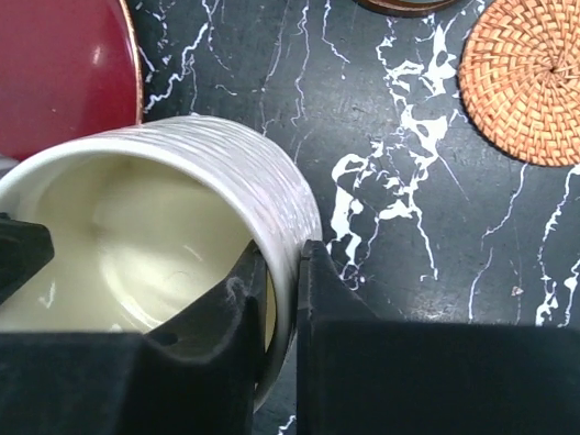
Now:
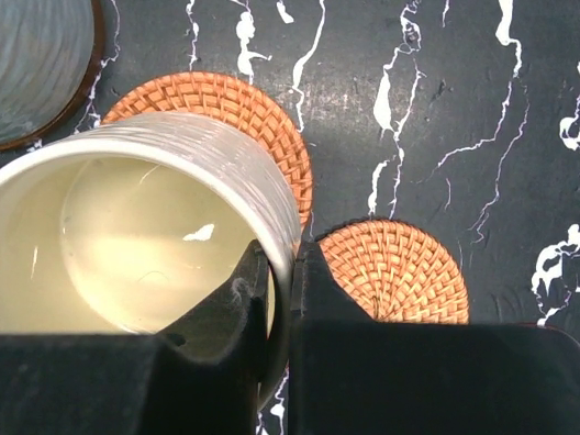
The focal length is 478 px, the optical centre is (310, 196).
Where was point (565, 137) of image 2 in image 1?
out of view
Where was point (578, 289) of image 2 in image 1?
out of view
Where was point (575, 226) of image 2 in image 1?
out of view
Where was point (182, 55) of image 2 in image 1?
out of view
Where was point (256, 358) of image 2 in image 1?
on the gripper
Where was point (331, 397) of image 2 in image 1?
on the gripper
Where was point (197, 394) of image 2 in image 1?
on the gripper
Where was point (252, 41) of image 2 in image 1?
out of view
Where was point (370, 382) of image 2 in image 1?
on the gripper
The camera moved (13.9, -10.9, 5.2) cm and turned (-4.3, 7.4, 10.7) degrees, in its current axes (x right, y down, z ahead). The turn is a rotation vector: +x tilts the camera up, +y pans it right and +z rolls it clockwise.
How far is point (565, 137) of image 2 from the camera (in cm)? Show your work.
In image 1: out of view, so can't triangulate
Depth ~ 24.6 cm
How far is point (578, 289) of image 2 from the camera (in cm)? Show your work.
In image 1: out of view, so can't triangulate
Depth ~ 25.8 cm
